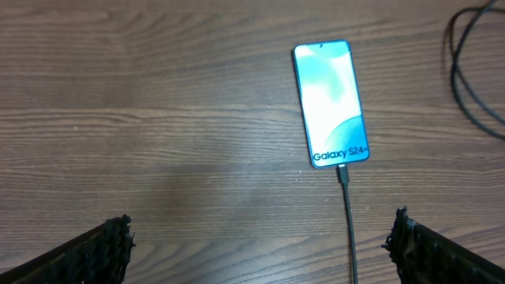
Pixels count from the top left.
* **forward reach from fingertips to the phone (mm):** 231
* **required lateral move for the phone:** right
